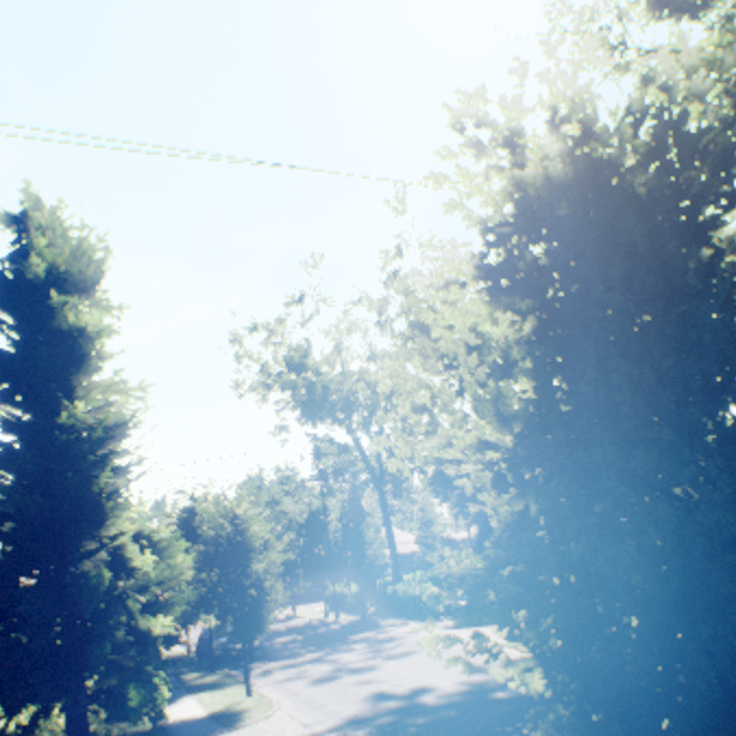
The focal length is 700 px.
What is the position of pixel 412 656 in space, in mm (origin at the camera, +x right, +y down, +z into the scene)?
(1686, 10904, 24910)

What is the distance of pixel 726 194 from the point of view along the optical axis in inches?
180

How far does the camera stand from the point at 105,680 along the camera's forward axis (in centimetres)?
1708

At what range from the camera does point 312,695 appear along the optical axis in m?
20.0

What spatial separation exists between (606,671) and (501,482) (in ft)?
8.18

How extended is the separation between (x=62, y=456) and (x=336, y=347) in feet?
99.2

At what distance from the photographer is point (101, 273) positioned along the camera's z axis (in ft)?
63.9

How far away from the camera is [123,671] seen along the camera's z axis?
57.0 feet

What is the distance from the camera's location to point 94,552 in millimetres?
16799

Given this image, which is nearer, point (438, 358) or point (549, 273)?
point (549, 273)

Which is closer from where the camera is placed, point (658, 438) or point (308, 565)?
point (658, 438)

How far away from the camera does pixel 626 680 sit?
4192 mm

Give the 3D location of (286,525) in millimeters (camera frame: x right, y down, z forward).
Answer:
(-9083, 17852, 75819)

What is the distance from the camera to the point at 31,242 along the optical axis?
62.3ft

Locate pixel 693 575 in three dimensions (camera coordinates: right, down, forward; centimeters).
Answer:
(215, 138, 443)

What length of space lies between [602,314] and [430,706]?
14972 millimetres

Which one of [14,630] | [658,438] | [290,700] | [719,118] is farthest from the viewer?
[290,700]

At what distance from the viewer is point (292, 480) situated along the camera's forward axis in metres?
78.3

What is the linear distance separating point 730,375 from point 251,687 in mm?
21531

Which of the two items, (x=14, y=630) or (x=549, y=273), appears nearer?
(x=549, y=273)

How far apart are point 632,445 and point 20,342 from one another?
1744cm

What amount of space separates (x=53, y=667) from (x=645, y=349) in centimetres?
1636

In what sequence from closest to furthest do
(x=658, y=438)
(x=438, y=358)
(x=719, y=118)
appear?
(x=658, y=438) < (x=719, y=118) < (x=438, y=358)
